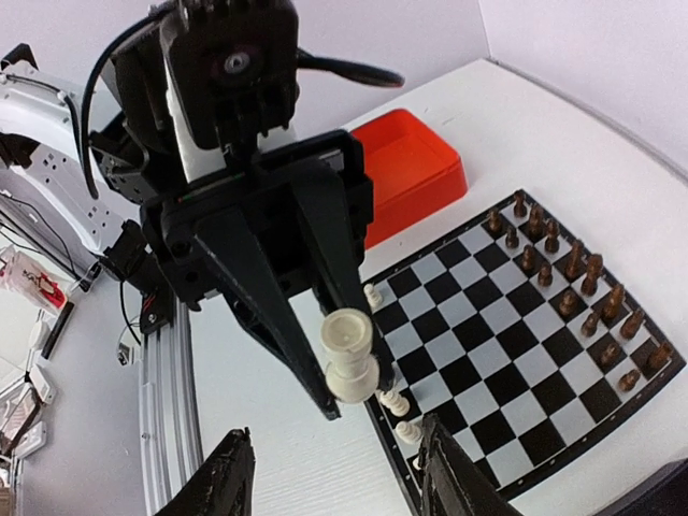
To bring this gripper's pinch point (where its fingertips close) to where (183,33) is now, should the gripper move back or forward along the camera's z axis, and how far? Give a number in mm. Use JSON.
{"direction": "back", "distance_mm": 22}

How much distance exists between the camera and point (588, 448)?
0.753ft

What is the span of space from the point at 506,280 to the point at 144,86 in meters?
0.355

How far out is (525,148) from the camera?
47.1cm

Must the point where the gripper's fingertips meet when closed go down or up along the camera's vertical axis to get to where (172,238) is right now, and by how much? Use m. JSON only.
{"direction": "up", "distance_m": 0.060}

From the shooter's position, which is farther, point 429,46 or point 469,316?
point 429,46

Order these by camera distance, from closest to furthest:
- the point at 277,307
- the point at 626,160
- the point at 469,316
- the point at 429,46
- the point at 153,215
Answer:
1. the point at 277,307
2. the point at 153,215
3. the point at 469,316
4. the point at 626,160
5. the point at 429,46

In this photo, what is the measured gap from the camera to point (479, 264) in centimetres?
37.8

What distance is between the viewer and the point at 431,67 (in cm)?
67.9

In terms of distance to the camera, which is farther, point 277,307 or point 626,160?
point 626,160

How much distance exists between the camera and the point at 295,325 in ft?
0.375

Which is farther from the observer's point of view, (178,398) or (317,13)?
(317,13)

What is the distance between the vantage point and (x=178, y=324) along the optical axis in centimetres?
53.0

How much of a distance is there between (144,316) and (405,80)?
2.181ft

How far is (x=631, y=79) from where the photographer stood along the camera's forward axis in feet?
1.202

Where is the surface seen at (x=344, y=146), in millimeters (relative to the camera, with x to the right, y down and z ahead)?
(4, -51, 163)

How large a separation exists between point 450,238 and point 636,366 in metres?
0.249

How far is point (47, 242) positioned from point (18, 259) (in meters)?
0.084

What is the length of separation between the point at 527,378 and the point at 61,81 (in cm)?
49.3

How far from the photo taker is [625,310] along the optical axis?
0.911 ft

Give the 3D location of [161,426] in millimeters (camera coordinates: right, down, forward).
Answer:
(-234, 224, 423)

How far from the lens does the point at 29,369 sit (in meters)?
0.640

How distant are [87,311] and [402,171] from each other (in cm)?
70.5

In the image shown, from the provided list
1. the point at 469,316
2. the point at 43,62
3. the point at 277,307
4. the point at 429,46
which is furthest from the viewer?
the point at 429,46

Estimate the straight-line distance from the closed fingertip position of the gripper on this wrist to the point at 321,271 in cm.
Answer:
5.8

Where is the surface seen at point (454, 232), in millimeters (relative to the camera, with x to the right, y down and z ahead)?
(139, -31, 421)

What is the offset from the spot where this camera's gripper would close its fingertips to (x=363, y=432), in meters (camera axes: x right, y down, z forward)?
(0.028, 0.120, 0.245)
